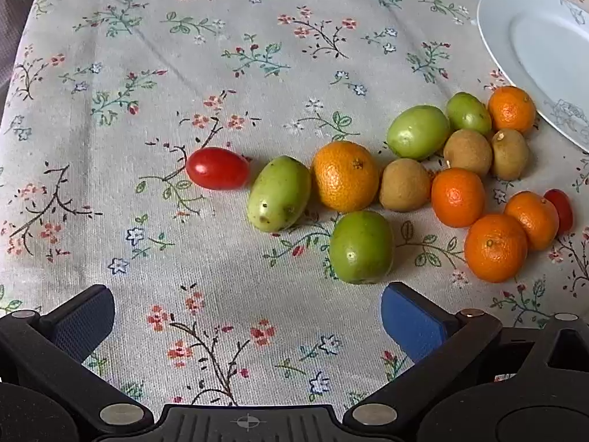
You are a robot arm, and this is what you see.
gripper aperture needed for the cherry tomato at (211, 167)? A rough figure will do. Answer: 2 centimeters
how long the cherry tomato at (211, 167) in real life
A rough figure will do. Answer: 3 centimeters
Can the hand, opened 1.5 centimeters, get around the smooth green fruit at (278, 195)? Yes or no? Answer: no
